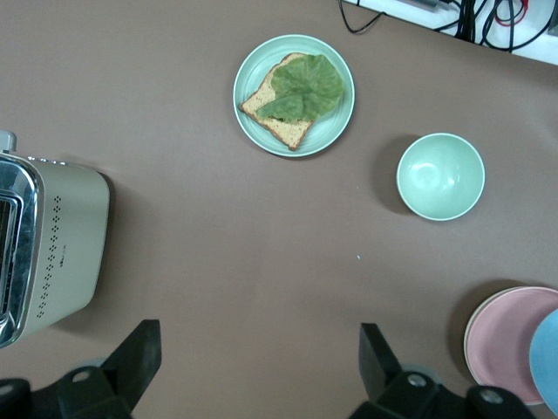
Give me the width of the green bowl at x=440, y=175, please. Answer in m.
approx. 0.135 m
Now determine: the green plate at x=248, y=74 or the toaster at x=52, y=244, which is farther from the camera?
the green plate
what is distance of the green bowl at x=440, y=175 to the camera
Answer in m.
approx. 0.555 m
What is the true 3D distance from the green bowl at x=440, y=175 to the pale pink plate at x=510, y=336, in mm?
approx. 287 mm
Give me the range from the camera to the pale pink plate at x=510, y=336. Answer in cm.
approx. 54.7 cm
